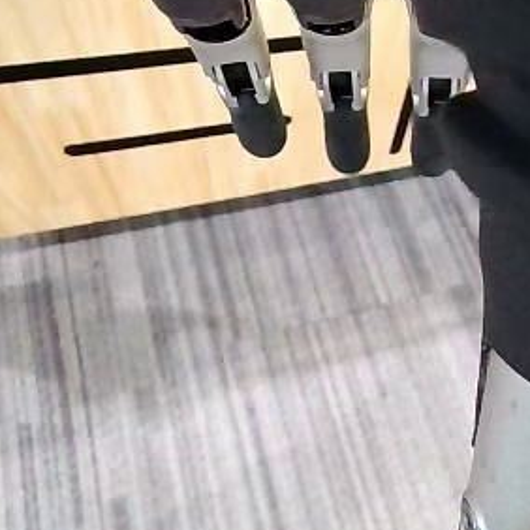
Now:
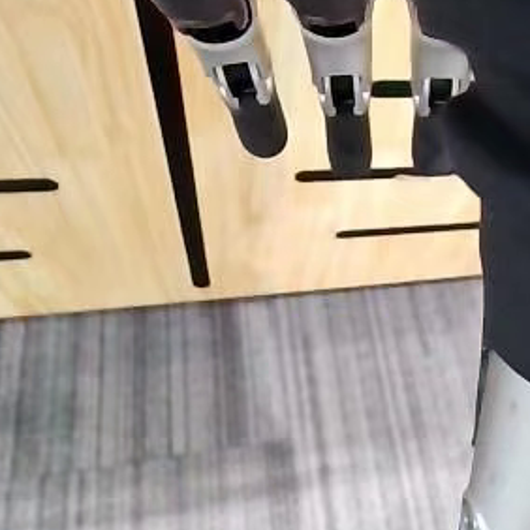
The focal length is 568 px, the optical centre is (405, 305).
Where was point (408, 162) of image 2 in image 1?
out of view
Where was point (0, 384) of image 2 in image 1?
[226, 264]
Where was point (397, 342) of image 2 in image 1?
out of view
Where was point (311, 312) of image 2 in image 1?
[456, 184]
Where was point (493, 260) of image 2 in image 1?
on the gripper
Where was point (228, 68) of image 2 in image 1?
on the gripper
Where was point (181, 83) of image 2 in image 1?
out of view
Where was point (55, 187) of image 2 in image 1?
hidden
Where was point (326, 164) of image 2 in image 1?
out of view
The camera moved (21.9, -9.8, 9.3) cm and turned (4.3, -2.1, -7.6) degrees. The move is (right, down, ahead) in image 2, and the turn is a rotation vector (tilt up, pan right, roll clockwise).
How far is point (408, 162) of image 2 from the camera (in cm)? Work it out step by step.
Match in image 1: out of view, so can't triangulate
Depth by eye: about 42.6 cm
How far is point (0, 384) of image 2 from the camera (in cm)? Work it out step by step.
Match in image 1: (226, 264)
Lens distortion: small
Corrected for the turn = (226, 264) rotated by (-4.3, 2.1, 7.6) degrees = (253, 285)
Parallax in x = 253 - 0 = 253 px
Pixels from centre = 253 - 405 = -152 px
Depth = (focal length * move right - pixels from centre * move ahead) / parallax = (568 * 21.9 - (-152) * 9.3) / 253 = (12439.2 - (-1413.6)) / 253 = 13852.8 / 253 = 54.8 cm
